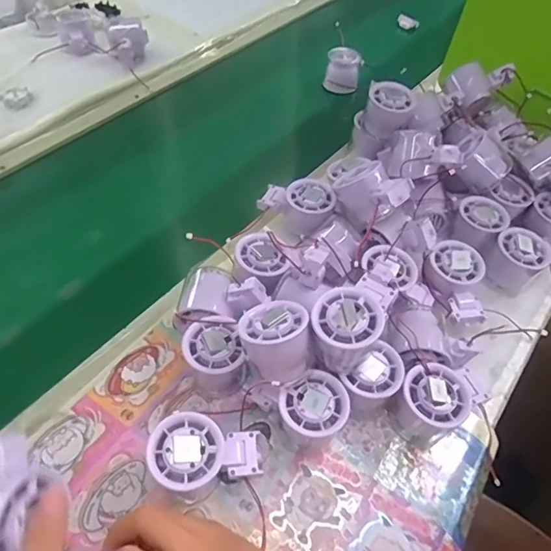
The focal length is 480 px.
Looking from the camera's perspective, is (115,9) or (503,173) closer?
(503,173)

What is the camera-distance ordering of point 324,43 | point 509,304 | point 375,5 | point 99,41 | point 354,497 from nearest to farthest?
1. point 354,497
2. point 509,304
3. point 99,41
4. point 375,5
5. point 324,43

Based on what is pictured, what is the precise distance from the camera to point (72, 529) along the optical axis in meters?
0.38

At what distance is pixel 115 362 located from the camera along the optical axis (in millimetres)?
467

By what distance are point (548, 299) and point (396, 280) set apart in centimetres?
19.9

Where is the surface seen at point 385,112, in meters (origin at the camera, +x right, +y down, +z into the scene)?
(0.135, -0.201, 0.594)

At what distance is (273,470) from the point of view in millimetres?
421

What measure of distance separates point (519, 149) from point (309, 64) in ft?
3.33

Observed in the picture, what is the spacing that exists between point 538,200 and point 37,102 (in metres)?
0.71

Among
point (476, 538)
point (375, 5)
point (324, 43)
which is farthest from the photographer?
point (324, 43)

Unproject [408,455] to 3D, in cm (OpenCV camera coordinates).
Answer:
(12.0, 16.3, 43.7)

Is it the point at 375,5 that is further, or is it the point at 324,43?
the point at 324,43

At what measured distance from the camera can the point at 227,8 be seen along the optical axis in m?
1.09

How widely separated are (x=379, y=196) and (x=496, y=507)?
436mm

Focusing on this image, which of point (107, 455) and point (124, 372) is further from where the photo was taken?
point (124, 372)

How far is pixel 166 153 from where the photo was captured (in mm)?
1422

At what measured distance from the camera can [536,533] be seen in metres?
0.60

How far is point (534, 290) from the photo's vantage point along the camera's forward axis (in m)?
0.57

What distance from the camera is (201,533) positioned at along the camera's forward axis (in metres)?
0.34

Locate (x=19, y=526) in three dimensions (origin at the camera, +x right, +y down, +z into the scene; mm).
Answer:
(-135, 133, 256)

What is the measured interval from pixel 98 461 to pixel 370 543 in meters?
0.23

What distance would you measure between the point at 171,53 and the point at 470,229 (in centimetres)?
58.5

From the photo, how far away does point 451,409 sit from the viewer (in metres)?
0.41
